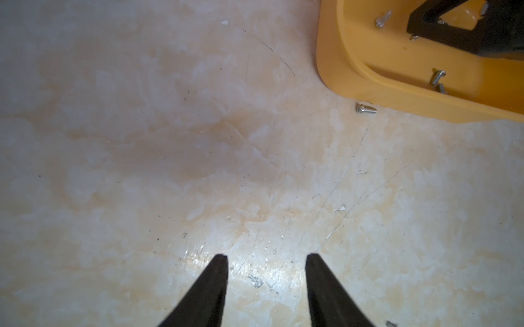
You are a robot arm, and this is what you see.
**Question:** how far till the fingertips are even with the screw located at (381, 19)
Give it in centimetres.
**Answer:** 19.3 cm

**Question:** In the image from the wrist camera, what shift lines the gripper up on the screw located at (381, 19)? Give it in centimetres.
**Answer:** Right: 13.4 cm and up: 12.9 cm

